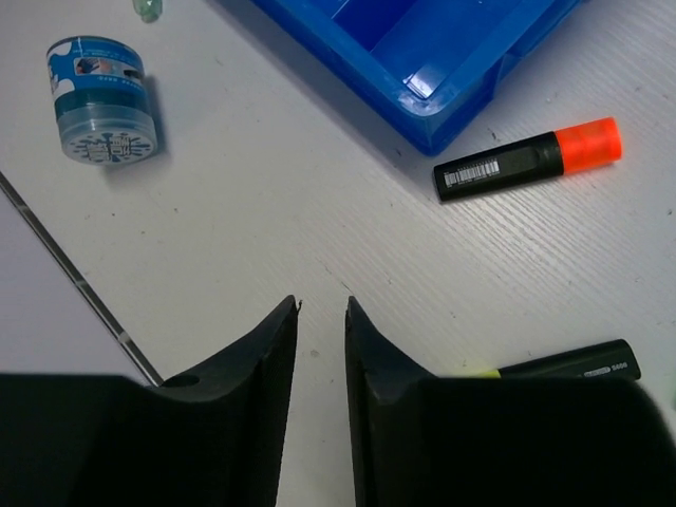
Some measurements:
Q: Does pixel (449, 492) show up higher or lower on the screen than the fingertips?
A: lower
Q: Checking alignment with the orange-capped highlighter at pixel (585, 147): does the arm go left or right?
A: right
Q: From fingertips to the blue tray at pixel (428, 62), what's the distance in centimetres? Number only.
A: 20.4
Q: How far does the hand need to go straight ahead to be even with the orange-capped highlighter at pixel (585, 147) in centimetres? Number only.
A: 11.9
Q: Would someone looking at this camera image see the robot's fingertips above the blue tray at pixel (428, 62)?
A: no
